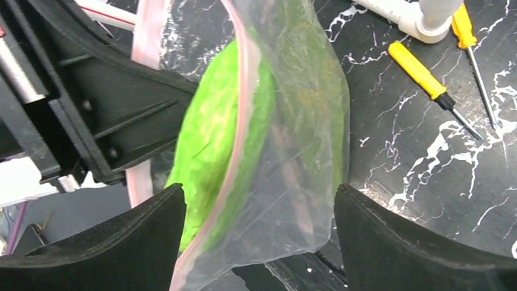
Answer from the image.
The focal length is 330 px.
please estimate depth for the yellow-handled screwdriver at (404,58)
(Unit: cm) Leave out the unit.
38.2
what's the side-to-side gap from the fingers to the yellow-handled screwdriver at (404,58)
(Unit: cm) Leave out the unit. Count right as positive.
+17.0
